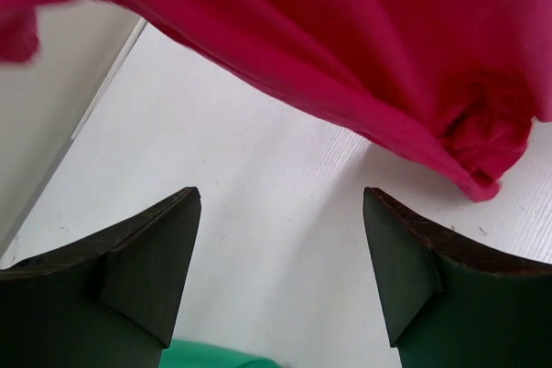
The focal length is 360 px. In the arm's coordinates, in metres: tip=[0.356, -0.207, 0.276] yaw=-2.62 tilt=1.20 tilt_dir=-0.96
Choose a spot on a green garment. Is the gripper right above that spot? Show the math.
Green garment: pixel (185, 356)
Where the gripper would land: (347, 238)
Gap right in the picture ≈ -0.180 m
Gap up in the picture ≈ -0.121 m
Picture right, in the arm's axes = (cos(yaw), sin(yaw)) = (cos(-2.62), sin(-2.62)) = (-0.867, -0.498)
Picture up, in the arm's axes = (-sin(yaw), cos(yaw)) = (0.498, -0.867)
Move = gap right × picture right + gap up × picture up = -0.180 × (-0.867, -0.498) + (-0.121) × (0.498, -0.867) = (0.096, 0.195) m
New position = tip + move = (0.356, -0.207) + (0.096, 0.195) = (0.452, -0.012) m
Length of the move = √(0.096² + 0.195²) = 0.217 m
Lined up (within 0.02 m)? 0.217 ≥ 0.02, so no
